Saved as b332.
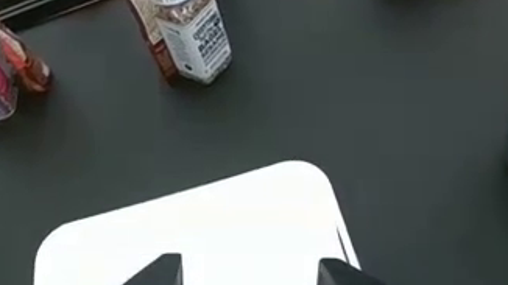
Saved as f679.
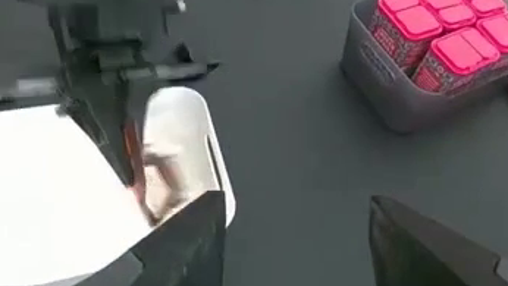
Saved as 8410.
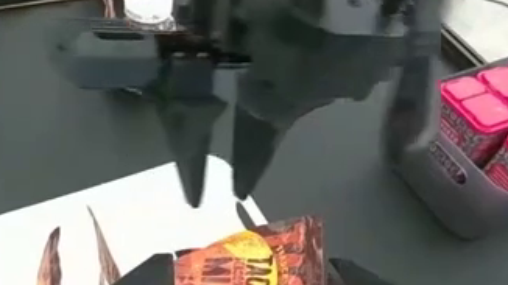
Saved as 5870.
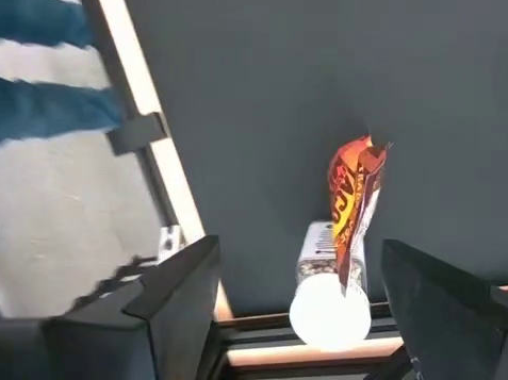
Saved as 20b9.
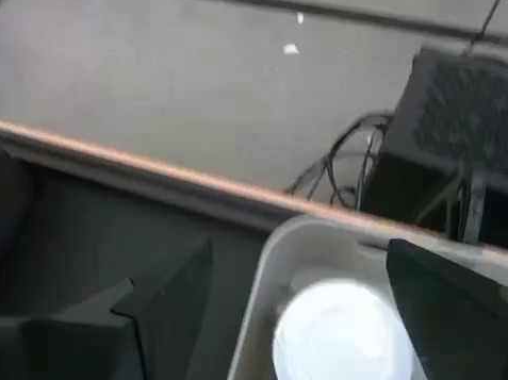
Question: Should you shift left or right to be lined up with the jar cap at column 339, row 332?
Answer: Looks like right.

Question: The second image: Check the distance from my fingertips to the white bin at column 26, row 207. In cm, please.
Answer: Estimated at 36.5 centimeters.

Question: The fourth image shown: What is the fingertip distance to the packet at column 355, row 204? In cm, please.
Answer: approx 8.5 centimeters

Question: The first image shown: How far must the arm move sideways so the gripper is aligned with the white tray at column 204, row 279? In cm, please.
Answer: 1.2 centimeters to the left, roughly.

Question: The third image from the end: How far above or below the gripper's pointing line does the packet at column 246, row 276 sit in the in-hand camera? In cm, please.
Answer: Just 12.4 centimeters down.

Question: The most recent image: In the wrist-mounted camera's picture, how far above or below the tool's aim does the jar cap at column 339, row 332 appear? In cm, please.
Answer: Offset is 3.0 centimeters down.

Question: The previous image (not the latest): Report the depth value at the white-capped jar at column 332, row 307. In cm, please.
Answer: Estimated at 19.0 centimeters.

